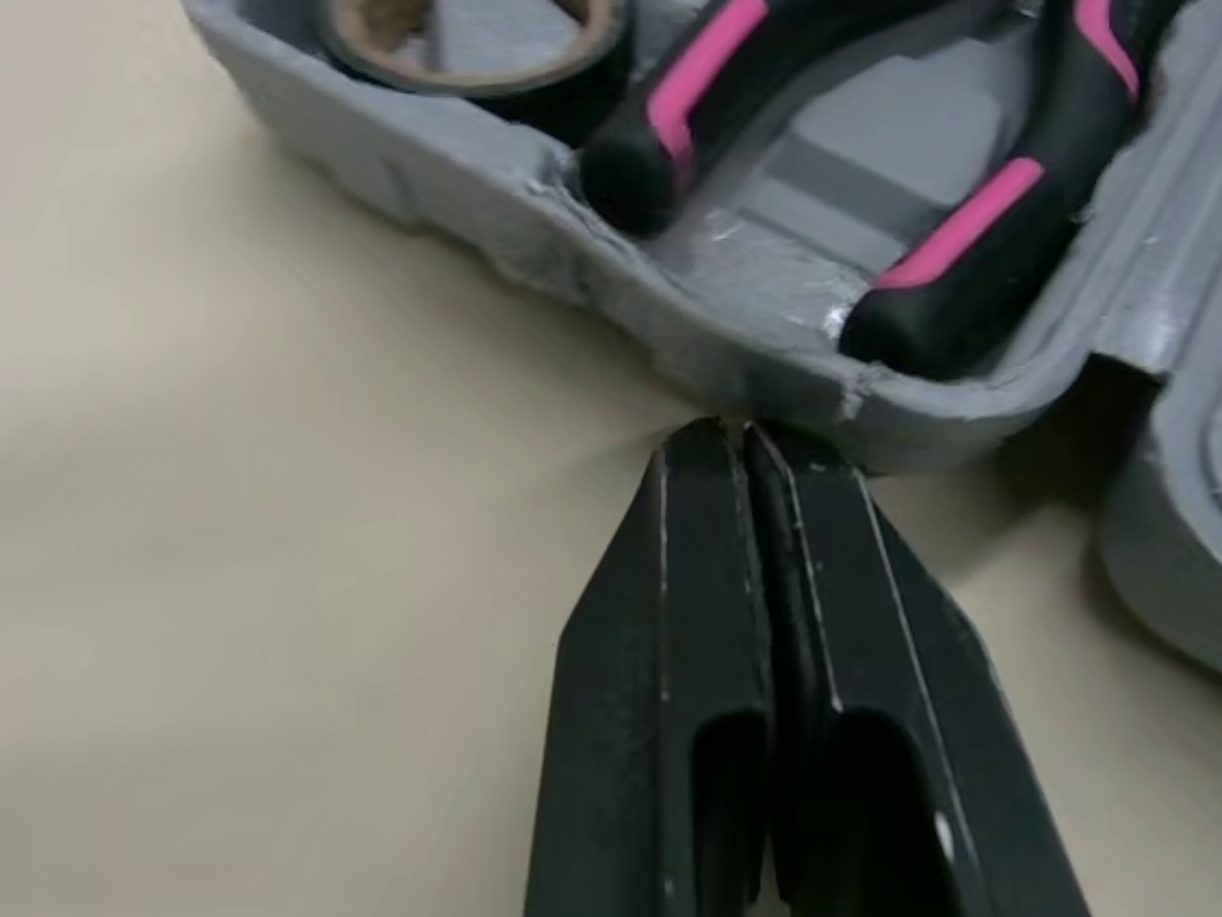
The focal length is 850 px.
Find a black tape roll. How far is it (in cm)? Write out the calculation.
Location: (378, 1)
Edges: (328, 49), (631, 49)
Size in the image = 631 - 328 = 303 px
Physical size ≈ 4.1 cm
Depth = focal length * physical size / size in the image = 850 * 4.1 / 303 = 11.5 cm
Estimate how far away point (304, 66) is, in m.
0.102
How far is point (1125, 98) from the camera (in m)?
0.104
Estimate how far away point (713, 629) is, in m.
0.061
